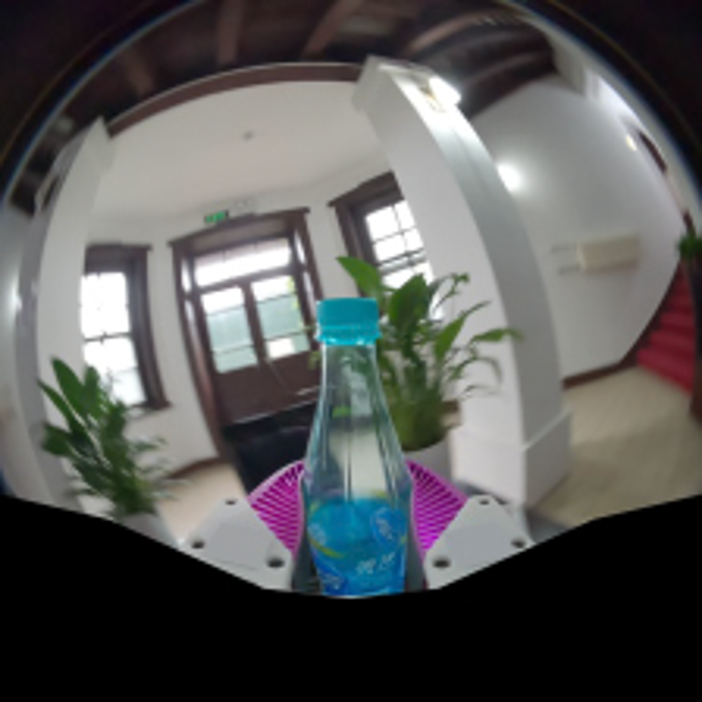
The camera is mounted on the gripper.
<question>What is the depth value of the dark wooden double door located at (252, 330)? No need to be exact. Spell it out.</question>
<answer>three hundred fifty-one centimetres</answer>
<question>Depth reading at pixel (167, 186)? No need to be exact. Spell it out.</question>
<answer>two hundred thirteen centimetres</answer>
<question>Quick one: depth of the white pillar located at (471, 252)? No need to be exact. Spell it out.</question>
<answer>one hundred five centimetres</answer>
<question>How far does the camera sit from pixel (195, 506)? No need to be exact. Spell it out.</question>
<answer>one hundred ninety centimetres</answer>
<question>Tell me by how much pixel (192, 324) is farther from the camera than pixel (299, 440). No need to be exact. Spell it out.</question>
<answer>two hundred eighteen centimetres</answer>
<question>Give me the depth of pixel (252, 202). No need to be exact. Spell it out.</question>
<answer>three hundred nineteen centimetres</answer>
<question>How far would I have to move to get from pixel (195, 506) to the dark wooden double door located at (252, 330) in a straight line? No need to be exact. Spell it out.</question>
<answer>two hundred thirty-five centimetres</answer>
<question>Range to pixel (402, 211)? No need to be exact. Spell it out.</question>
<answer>three hundred twelve centimetres</answer>
